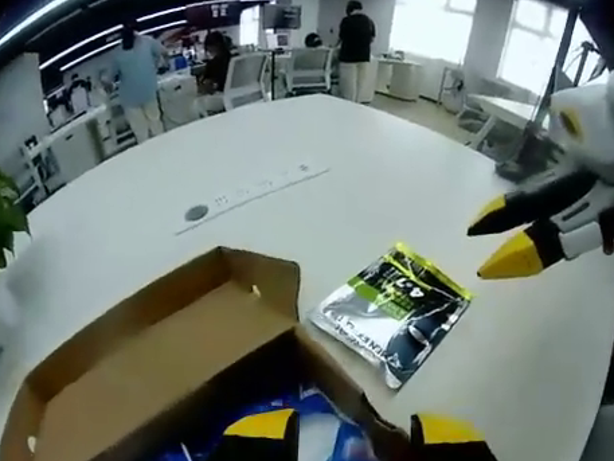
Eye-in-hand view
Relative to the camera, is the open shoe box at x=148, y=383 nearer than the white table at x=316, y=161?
Yes.
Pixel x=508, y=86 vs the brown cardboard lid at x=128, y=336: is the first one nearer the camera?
No.
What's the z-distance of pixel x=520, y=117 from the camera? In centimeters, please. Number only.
141.6
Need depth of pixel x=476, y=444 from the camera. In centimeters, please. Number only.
6.0
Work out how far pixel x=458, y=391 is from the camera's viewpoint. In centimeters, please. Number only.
20.3
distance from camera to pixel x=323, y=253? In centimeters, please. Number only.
35.4
